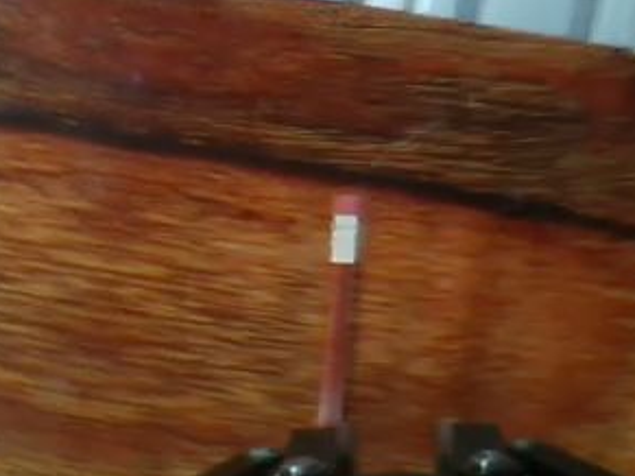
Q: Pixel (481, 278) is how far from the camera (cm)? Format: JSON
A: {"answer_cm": 34.0}
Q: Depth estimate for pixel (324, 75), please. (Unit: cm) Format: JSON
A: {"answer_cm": 33.8}
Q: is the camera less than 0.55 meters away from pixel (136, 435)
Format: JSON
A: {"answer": true}
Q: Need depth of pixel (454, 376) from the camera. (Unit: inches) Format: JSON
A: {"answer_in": 13.5}
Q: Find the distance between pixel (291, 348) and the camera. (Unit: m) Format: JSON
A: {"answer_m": 0.350}
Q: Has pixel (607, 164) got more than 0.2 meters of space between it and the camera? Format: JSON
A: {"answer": true}
